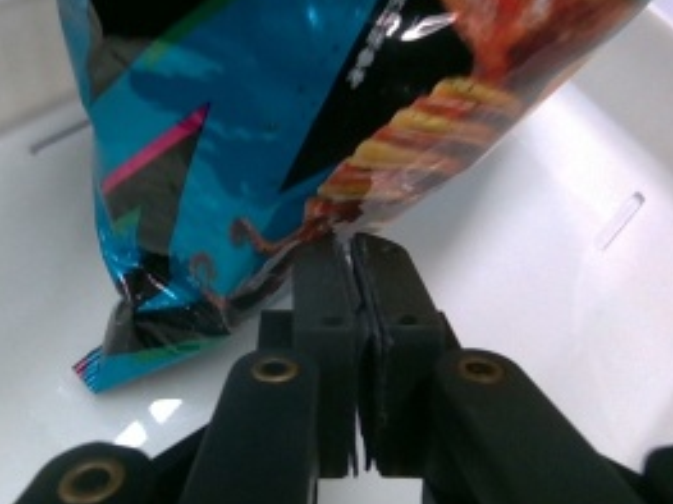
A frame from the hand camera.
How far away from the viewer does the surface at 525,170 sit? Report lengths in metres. 0.185 m
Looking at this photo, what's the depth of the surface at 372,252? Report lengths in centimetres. 9.7 cm
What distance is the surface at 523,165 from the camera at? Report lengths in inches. 7.3 in
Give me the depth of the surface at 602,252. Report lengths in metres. 0.180 m
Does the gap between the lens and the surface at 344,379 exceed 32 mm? yes
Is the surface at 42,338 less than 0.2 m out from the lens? yes
